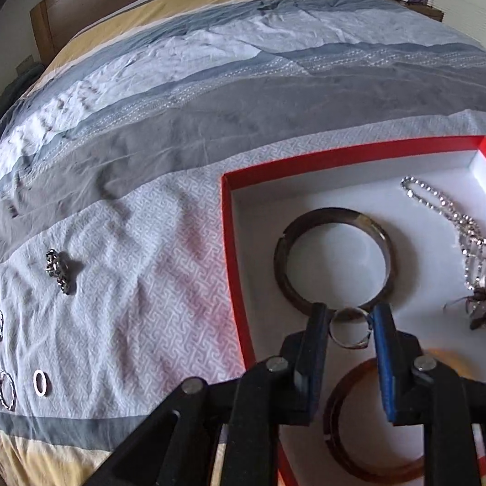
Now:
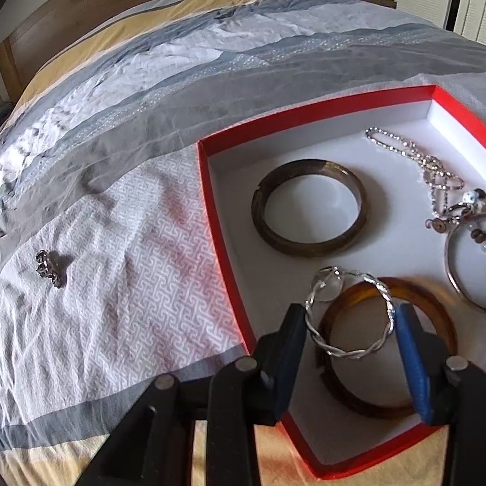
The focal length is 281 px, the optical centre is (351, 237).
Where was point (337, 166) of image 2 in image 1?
[369, 221]
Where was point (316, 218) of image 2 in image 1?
[340, 275]
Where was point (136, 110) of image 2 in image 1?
[163, 105]
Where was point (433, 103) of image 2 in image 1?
[478, 153]
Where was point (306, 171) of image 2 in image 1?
[335, 220]
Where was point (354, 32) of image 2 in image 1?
[400, 46]
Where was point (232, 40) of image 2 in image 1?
[273, 38]
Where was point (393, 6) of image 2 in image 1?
[440, 18]
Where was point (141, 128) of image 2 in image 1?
[166, 129]
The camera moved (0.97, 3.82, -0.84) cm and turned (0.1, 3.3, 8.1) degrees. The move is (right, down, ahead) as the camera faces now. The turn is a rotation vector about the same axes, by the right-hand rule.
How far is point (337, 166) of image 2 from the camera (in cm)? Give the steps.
In image 1: (369, 221)
Lens distortion: small
With the camera's turn undone = (369, 221) rotated by (-0.1, -3.3, -8.1) degrees = (350, 220)
Shift in y = 220 − 166 = 54 px
Pixels from centre = 220 − 237 = -17 px
Depth = (focal length × move down − pixels from centre × move ahead) / shift = (281 × 3.82 − (-17) × (-0.84)) / 54 = (1073.42 − 14.28) / 54 = 1059.14 / 54 = 19.6 cm
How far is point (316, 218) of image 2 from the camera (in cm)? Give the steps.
In image 1: (340, 275)
Lens distortion: small
With the camera's turn undone = (340, 275) rotated by (-0.1, -3.3, -8.1) degrees = (329, 278)
Shift in y = 278 − 218 = 60 px
Pixels from centre = 278 − 237 = 41 px
Depth = (focal length × move down − pixels from centre × move ahead) / shift = (281 × 3.82 − 41 × (-0.84)) / 60 = (1073.42 − (-34.44)) / 60 = 1107.86 / 60 = 18.5 cm
